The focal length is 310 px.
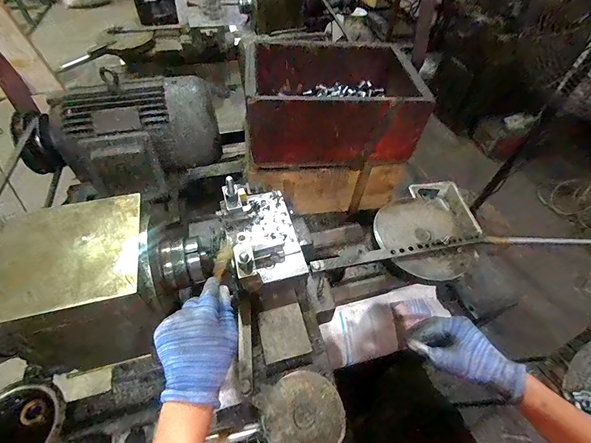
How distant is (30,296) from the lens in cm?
33.2

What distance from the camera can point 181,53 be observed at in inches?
44.49

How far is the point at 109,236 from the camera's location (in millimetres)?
384

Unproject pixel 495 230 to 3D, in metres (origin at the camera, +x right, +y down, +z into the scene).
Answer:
(1.139, 0.053, 1.742)

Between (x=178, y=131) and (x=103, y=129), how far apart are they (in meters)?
0.130

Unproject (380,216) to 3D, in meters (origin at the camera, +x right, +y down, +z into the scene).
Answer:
(0.170, -0.010, 0.611)

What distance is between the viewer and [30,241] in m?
0.376

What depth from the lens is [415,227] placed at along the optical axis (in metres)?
0.606

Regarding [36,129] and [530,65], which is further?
[530,65]

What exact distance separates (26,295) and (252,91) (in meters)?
0.431

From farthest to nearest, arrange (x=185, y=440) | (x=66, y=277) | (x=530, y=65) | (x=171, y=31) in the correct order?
(x=530, y=65) > (x=171, y=31) > (x=66, y=277) > (x=185, y=440)

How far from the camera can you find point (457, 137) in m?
2.364

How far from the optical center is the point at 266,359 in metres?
0.432

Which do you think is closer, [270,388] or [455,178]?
[270,388]

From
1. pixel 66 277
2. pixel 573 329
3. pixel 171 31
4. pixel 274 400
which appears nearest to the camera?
pixel 66 277

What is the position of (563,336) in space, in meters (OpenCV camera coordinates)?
(1.325, 0.569, 1.517)

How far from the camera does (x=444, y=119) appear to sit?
7.790ft

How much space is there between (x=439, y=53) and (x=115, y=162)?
7.982 feet

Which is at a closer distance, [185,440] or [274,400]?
[185,440]

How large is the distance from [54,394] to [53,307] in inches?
11.19

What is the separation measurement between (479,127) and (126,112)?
2.395 metres

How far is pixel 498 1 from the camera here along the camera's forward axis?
5.495ft

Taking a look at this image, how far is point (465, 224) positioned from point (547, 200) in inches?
61.66
